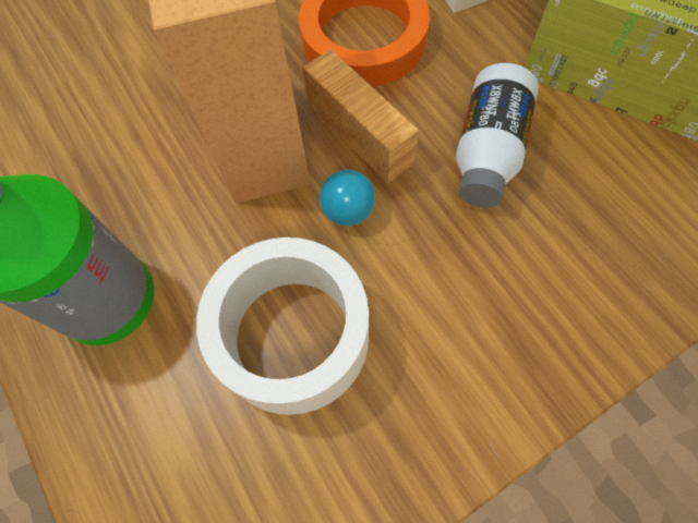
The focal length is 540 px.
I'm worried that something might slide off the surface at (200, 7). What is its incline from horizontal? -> ~0°
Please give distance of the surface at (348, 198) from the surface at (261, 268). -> ~75 millimeters
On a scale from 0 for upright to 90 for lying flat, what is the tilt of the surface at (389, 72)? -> ~0°
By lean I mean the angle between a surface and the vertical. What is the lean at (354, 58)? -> ~90°
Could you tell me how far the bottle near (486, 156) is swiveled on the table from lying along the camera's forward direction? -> ~22°
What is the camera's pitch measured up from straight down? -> ~23°
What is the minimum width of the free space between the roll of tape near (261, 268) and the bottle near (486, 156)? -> ~100 millimeters
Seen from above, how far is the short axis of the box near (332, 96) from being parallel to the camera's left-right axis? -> ~35°
